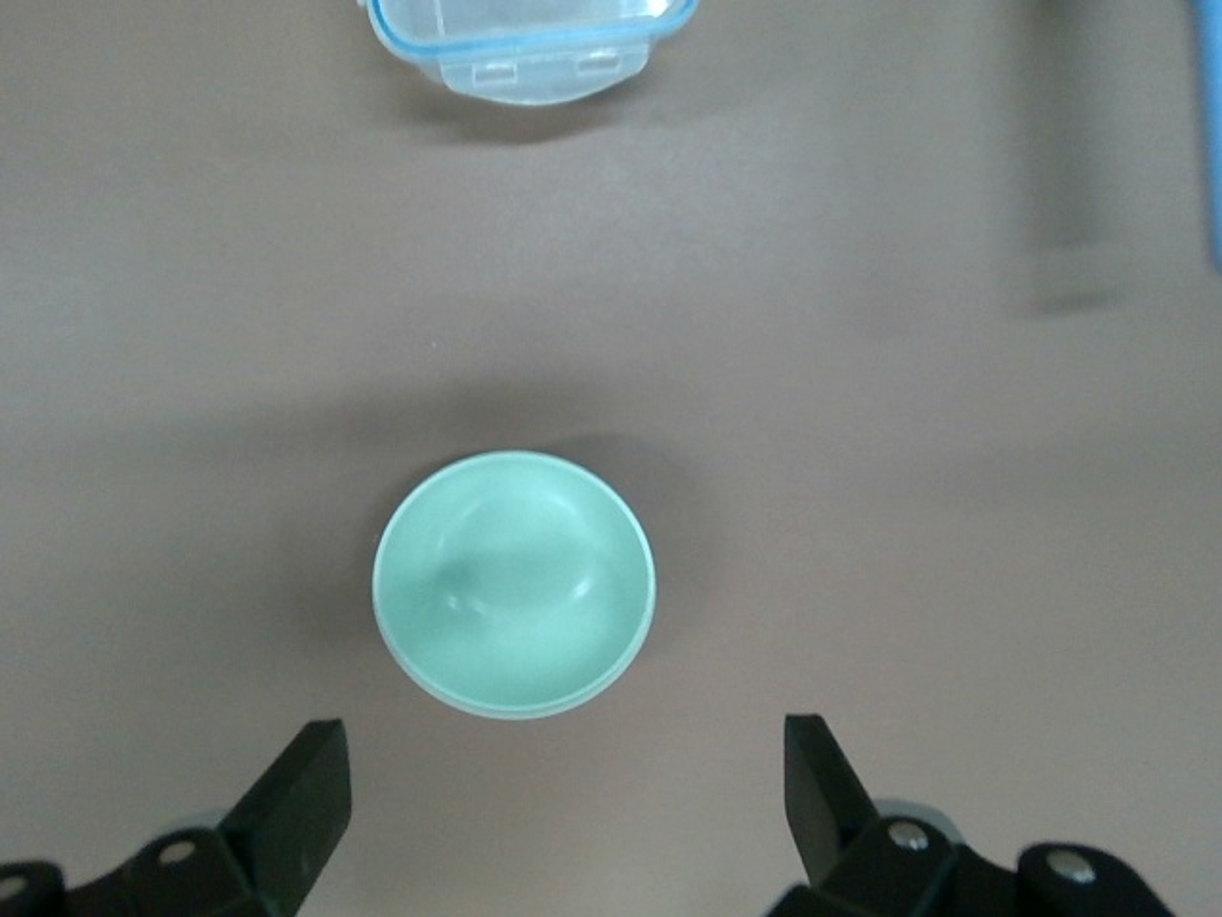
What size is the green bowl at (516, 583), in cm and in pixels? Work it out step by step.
Physical span ≈ 13.9 cm
Edges: (373, 584), (653, 584)
Apparent span = 653 − 373 = 280 px
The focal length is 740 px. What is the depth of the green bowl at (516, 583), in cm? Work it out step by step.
Distance from the camera = focal length × physical span ÷ apparent span = 740 × 13.9 ÷ 280 = 36.7 cm
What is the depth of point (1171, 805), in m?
0.460
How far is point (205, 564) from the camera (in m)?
0.386
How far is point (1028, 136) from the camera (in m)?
0.368
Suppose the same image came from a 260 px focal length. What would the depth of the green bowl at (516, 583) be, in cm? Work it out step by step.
Distance from the camera = focal length × physical span ÷ apparent span = 260 × 13.9 ÷ 280 = 12.9 cm
